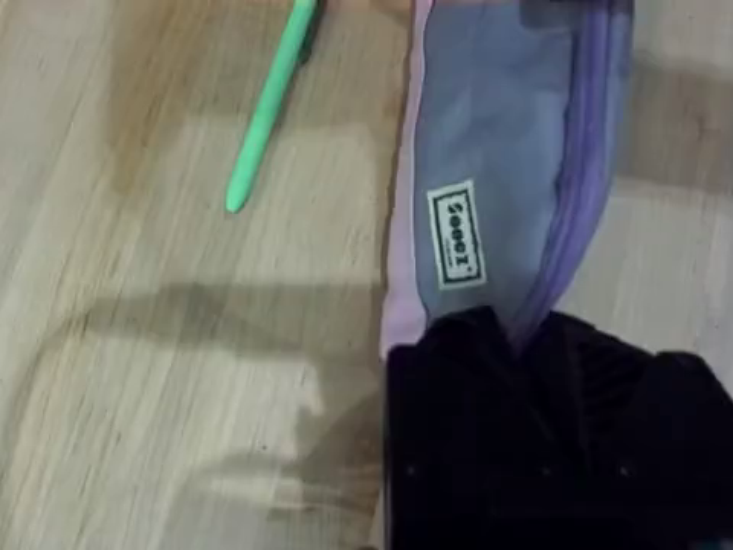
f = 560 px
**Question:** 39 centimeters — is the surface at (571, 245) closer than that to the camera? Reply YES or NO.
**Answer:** YES

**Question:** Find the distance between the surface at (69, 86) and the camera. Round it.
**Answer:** 25 centimeters

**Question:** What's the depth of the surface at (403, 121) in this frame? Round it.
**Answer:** 27 centimeters

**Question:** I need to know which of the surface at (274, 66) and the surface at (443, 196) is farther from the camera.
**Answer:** The surface at (274, 66)

